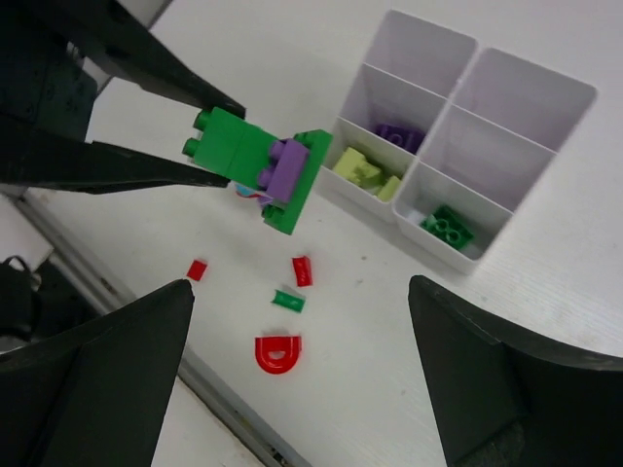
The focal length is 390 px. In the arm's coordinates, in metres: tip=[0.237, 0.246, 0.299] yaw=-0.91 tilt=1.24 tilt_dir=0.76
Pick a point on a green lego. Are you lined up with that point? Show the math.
Green lego: at (444, 223)
Going straight down, the gripper lands at: (384, 343)
Gap right in the picture ≈ 0.073 m
Gap up in the picture ≈ 0.115 m
Picture right, in the arm's axes = (cos(yaw), sin(yaw)) = (cos(-0.91), sin(-0.91)) = (0.614, -0.790)
Picture up, in the arm's axes = (-sin(yaw), cos(yaw)) = (0.790, 0.614)
Move = gap right × picture right + gap up × picture up = 0.073 × (0.614, -0.790) + 0.115 × (0.790, 0.614) = (0.136, 0.013) m
Goal = tip + move = (0.237, 0.246) + (0.136, 0.013) = (0.373, 0.259) m
Length of the move = √(0.136² + 0.013²) = 0.137 m
Lined up (within 0.02 m)? 0.137 ≥ 0.02, so no
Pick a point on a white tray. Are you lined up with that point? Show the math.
White tray: at (531, 112)
Going straight down, the gripper lands at: (384, 343)
Gap right in the picture ≈ 0.155 m
Gap up in the picture ≈ 0.186 m
Picture right, in the arm's axes = (cos(yaw), sin(yaw)) = (cos(-0.91), sin(-0.91)) = (0.614, -0.790)
Picture up, in the arm's axes = (-sin(yaw), cos(yaw)) = (0.790, 0.614)
Move = gap right × picture right + gap up × picture up = 0.155 × (0.614, -0.790) + 0.186 × (0.790, 0.614) = (0.242, -0.008) m
Goal = tip + move = (0.237, 0.246) + (0.242, -0.008) = (0.479, 0.238) m
Length of the move = √(0.242² + (-0.008)²) = 0.242 m
Lined up (within 0.02 m)? 0.242 ≥ 0.02, so no
